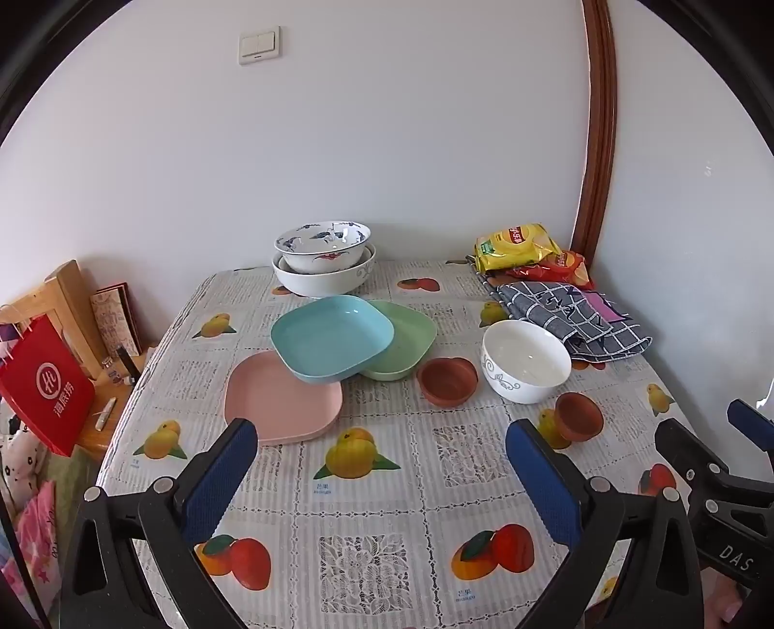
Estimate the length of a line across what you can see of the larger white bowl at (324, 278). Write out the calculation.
True span ≈ 16.9 cm
Edges: (277, 279), (373, 267)
Span in the image = √((373 − 277)² + (279 − 267)²) = 97 px
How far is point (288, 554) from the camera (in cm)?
20.8
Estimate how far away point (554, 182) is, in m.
0.60
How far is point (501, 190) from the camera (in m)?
0.61
